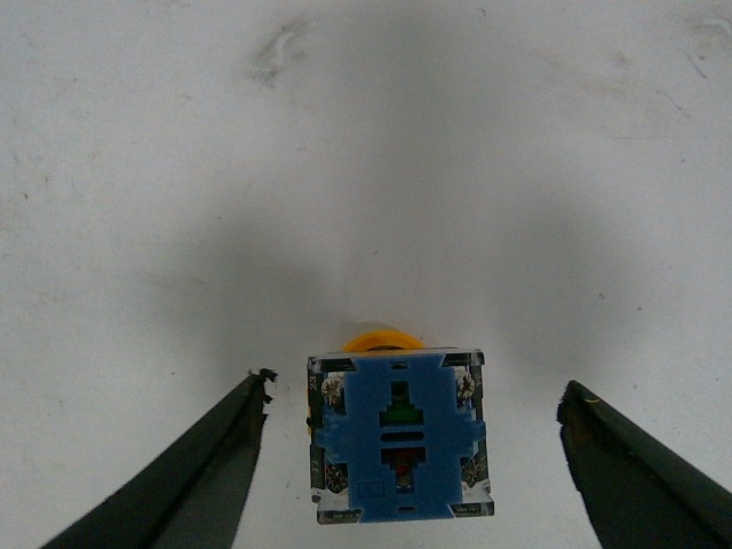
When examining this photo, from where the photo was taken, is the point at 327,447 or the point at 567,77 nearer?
the point at 327,447

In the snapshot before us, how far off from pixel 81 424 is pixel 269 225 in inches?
3.65

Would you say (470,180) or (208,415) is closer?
(208,415)

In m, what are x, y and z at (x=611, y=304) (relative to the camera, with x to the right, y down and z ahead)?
(0.087, 0.008, 0.162)

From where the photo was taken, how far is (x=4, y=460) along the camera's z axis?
151 millimetres

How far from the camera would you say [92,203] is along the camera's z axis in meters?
0.163

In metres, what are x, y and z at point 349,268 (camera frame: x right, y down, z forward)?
(-0.006, -0.005, 0.162)

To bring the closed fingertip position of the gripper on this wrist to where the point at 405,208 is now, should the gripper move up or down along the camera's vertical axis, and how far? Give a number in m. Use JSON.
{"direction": "up", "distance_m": 0.048}

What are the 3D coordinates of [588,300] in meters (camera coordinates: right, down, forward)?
(0.079, 0.007, 0.162)

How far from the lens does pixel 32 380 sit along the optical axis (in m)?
0.155

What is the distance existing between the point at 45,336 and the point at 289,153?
10.7cm

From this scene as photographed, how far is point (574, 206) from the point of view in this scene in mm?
167

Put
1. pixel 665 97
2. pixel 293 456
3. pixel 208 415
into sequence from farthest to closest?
1. pixel 665 97
2. pixel 293 456
3. pixel 208 415

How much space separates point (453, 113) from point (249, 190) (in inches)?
3.17

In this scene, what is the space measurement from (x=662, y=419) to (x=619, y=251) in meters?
0.061

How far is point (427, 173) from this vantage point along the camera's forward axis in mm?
167

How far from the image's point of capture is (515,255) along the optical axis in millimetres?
164

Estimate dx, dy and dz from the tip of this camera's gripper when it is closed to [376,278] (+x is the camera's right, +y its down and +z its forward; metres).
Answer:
(-0.005, -0.022, 0.060)

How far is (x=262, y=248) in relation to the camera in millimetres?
162

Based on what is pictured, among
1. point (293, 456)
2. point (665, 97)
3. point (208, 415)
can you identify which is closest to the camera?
point (208, 415)

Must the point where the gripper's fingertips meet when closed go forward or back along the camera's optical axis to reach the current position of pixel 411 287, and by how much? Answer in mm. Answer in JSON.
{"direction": "forward", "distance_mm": 60}

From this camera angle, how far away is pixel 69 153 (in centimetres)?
16.5

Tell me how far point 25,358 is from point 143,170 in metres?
0.077

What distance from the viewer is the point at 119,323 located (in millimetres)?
158

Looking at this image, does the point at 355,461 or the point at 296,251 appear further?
the point at 296,251

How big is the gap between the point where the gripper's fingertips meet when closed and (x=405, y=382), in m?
0.016

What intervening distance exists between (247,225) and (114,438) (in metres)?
0.085
